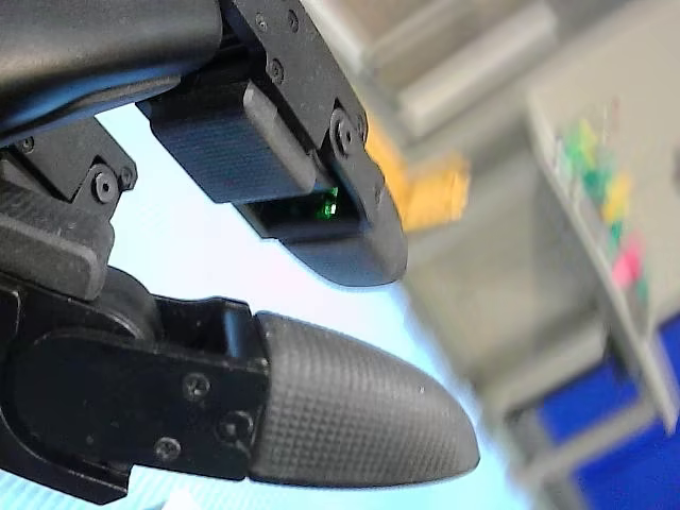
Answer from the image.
Question: What distance separates the surface at column 174, row 193 from the camera?
Answer: Approx. 35.7 centimeters

Question: What distance separates the surface at column 175, row 208 from the camera?
Answer: Approx. 35.0 centimeters

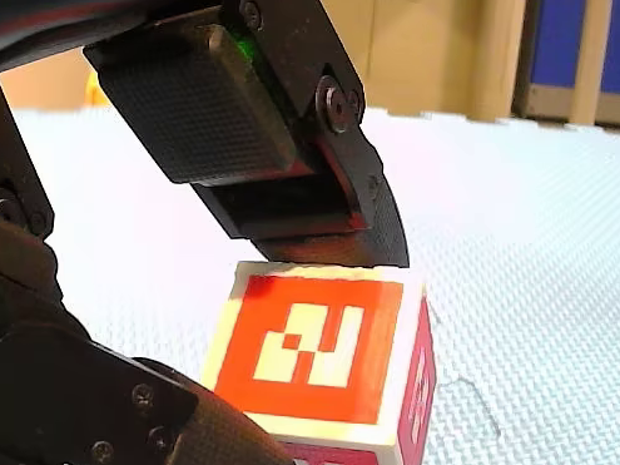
Question: What distance separates the surface at column 143, row 214 from the camera?
Answer: Approx. 36.7 centimeters

Question: What distance separates the surface at column 272, row 331 from the camera?
Answer: Approx. 13.8 centimeters

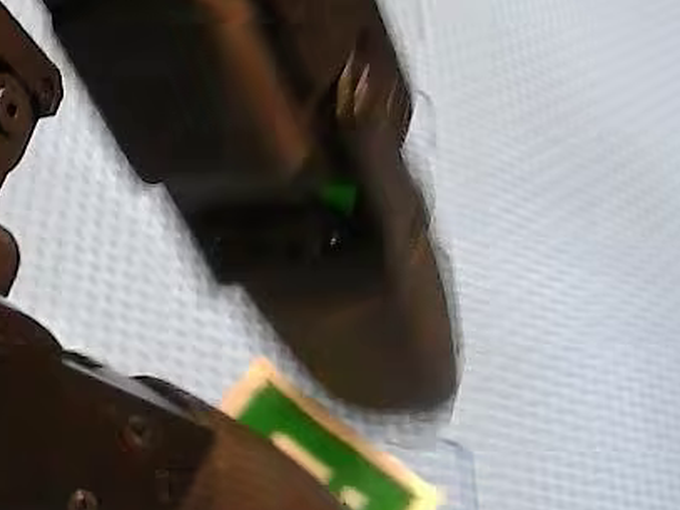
Question: What distance separates the surface at column 550, row 134 from the camera?
Answer: Approx. 35.1 centimeters

Question: What distance separates the surface at column 578, row 445 from the camera?
Answer: Approx. 28.2 centimeters

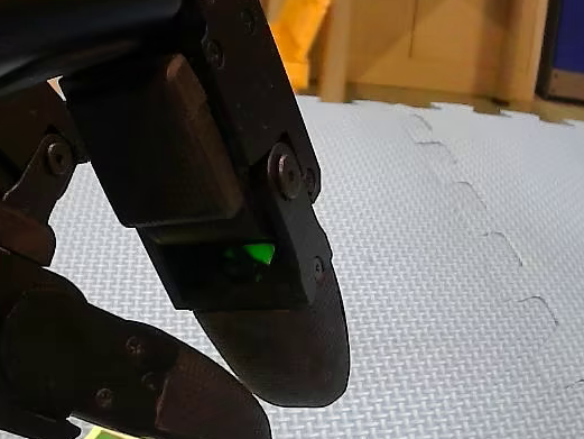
Question: What distance separates the surface at column 532, row 190 from the camera?
Answer: Approx. 40.8 centimeters

Question: What distance separates the surface at column 455, row 344 from the camera?
Answer: Approx. 27.4 centimeters

